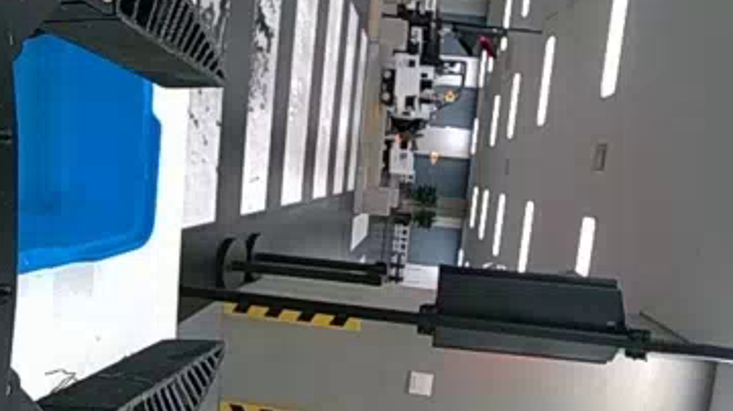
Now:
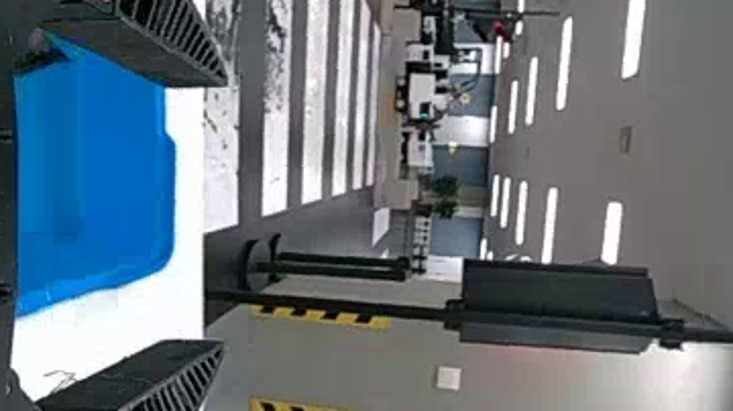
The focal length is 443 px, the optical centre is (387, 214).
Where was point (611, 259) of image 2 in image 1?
[584, 271]
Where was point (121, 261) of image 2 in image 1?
[100, 235]
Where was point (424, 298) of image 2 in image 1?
[399, 302]
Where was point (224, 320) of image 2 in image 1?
[198, 317]
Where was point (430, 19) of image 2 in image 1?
[417, 29]
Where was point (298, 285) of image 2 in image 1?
[274, 286]
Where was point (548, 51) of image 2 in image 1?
[531, 68]
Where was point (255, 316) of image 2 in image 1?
[230, 315]
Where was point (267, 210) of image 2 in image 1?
[246, 209]
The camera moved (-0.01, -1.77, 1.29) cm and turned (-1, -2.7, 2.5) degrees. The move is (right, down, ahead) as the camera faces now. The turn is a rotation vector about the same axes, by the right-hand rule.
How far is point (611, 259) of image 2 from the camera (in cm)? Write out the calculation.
In image 1: (584, 271)
Lens distortion: small
Without the rotation = (584, 271) rotated by (1, 2.7, -2.5) degrees = (611, 255)
Disparity in y = 255 − 259 = -4 px, too small to triangulate
Depth ≈ 413.0 cm
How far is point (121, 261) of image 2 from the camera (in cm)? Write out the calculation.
In image 1: (100, 235)
Lens distortion: small
Without the rotation = (100, 235) rotated by (1, 2.7, -2.5) degrees = (130, 238)
Disparity in y = 238 − 261 = -23 px
Pixels from centre = 238 − 214 = 24 px
Depth = (focal length × move down − pixels from centre × move ahead) / disparity = (443 × (-1.77) − 24 × 1.29) / (-23) = (-784.11 − 30.96) / (-23) = -815.07 / (-23) = 35.4 cm
